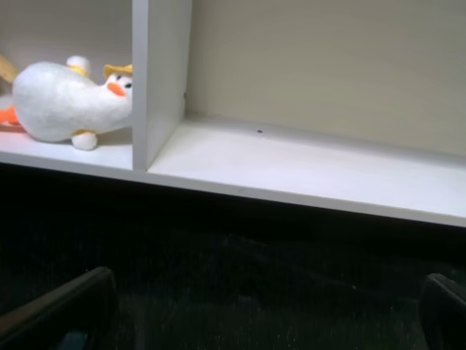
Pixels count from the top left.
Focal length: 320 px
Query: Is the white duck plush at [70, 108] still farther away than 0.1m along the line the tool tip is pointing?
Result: Yes
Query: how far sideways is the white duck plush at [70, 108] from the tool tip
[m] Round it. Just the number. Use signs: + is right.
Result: -0.20
